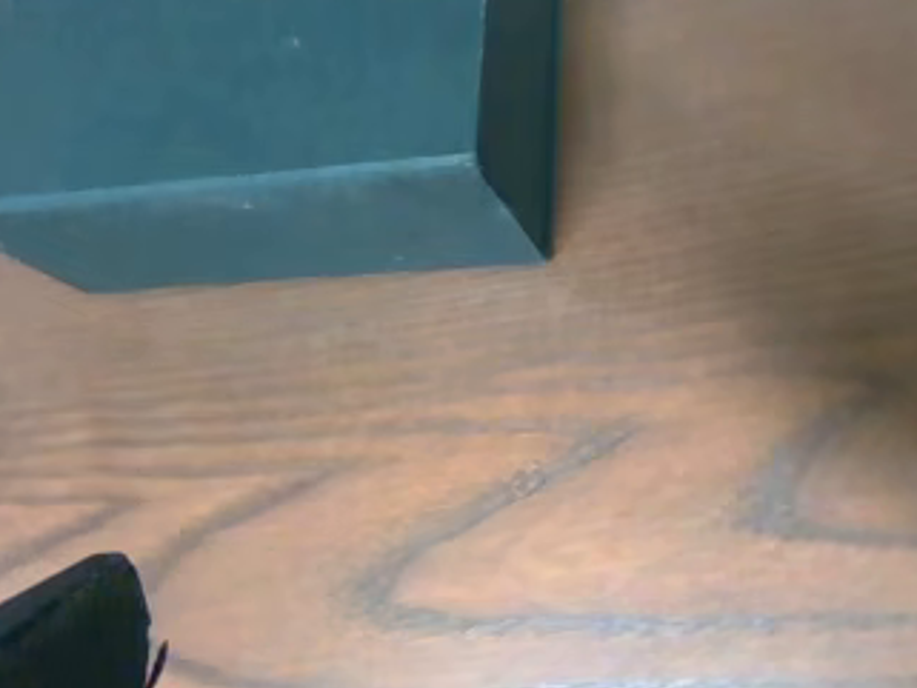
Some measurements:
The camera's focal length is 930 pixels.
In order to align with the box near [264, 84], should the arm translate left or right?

Going by the photo, left.

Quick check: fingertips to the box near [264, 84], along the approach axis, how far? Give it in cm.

22.2 cm from the fingertips.

